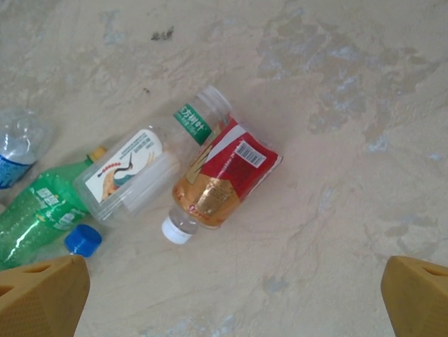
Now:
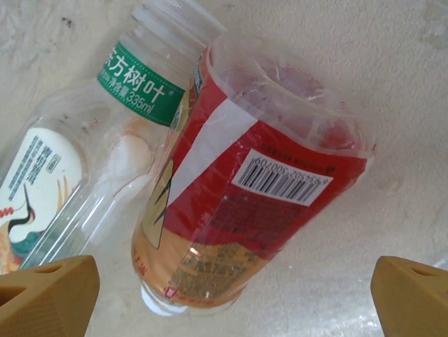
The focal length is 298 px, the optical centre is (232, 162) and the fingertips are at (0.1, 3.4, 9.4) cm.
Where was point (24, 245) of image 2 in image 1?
[121, 180]
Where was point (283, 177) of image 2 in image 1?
[250, 152]
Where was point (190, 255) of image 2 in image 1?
[209, 184]
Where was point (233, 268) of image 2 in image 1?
[223, 196]
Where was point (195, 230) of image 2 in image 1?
[215, 171]
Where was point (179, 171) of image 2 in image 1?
[214, 148]
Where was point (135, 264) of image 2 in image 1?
[175, 196]
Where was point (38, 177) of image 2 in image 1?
[139, 150]
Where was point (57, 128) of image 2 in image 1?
[155, 131]
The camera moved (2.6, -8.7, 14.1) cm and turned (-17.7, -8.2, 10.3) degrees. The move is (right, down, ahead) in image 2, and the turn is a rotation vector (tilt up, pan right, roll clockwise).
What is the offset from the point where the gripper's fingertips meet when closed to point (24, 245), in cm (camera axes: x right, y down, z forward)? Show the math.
In image 1: (121, 180)
Lens distortion: small
Without the rotation = (121, 180) rotated by (17.7, 8.2, -10.3) degrees = (162, 104)
Disparity in y = 104 - 245 = -141 px
Pixels from centre = 104 - 162 = -58 px
Depth = (focal length × move down - pixels from centre × move ahead) / disparity = (298 × (-8.7) - (-58) × 14.1) / (-141) = (-2592.6 - (-817.8)) / (-141) = -1774.8 / (-141) = 12.6 cm
Right of the camera = (x - centre x) × depth / focal length = (24 - 232) × 12.6 / 298 = -8.8 cm
Down from the camera = (y - centre y) × depth / focal length = (245 - 162) × 12.6 / 298 = 3.5 cm
Offset = (right, down, depth) - fingertips = (-8.8, 3.5, 12.6) - (0.1, 3.4, 9.4) = (-8.9, 0.1, 3.2) cm
Is that point where the fingertips would close? no
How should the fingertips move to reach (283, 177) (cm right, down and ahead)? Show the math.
In image 1: (250, 152)
Lens distortion: small
Without the rotation = (250, 152) rotated by (17.7, 8.2, -10.3) degrees = (285, 47)
Disparity in y = 47 - 177 = -130 px
Pixels from centre = 47 - 162 = -115 px
Depth = (focal length × move down - pixels from centre × move ahead) / disparity = (298 × (-8.7) - (-115) × 14.1) / (-130) = (-2592.6 - (-1621.5)) / (-130) = -971.1 / (-130) = 7.5 cm
Right of the camera = (x - centre x) × depth / focal length = (283 - 232) × 7.5 / 298 = 1.3 cm
Down from the camera = (y - centre y) × depth / focal length = (177 - 162) × 7.5 / 298 = 0.4 cm
Offset = (right, down, depth) - fingertips = (1.3, 0.4, 7.5) - (0.1, 3.4, 9.4) = (1.2, -3.0, -1.9) cm
Is that point where the fingertips would close? no
